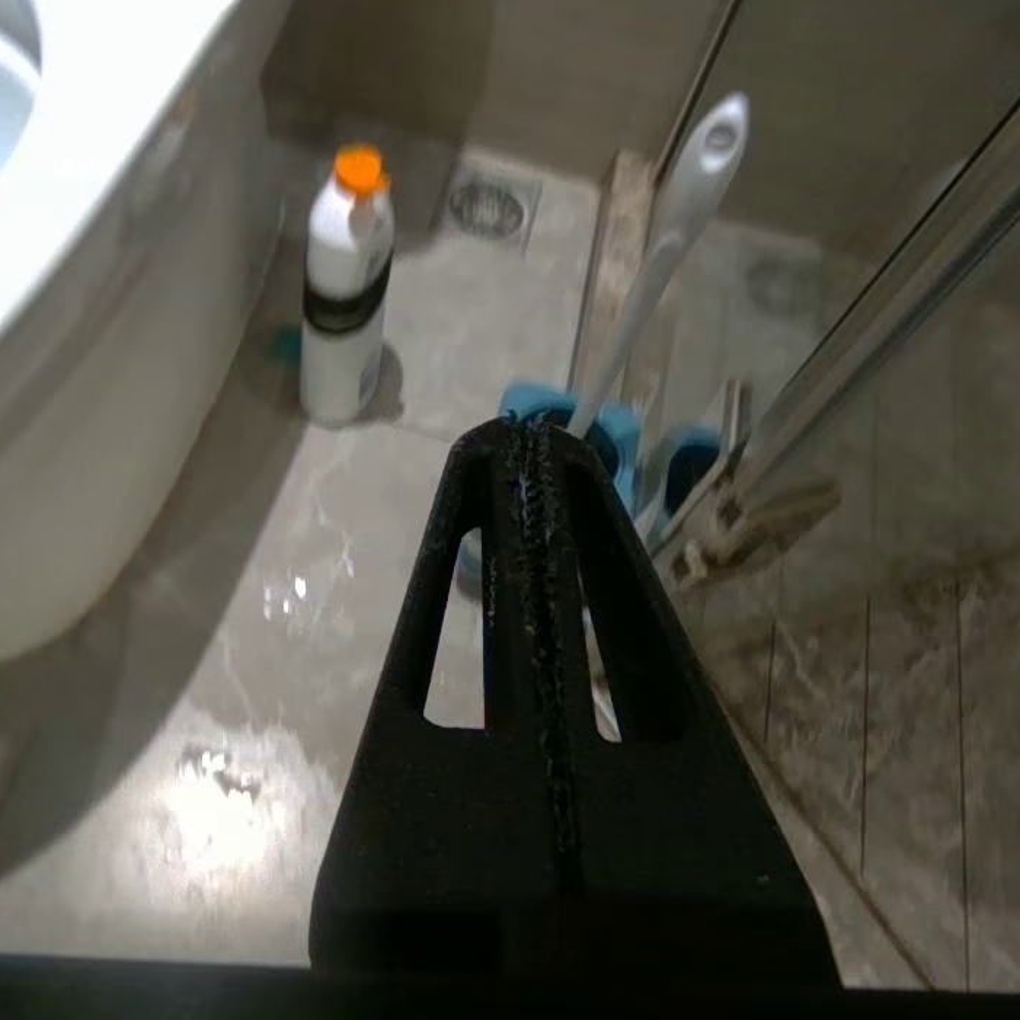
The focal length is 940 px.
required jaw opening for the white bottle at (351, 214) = 6.0 cm
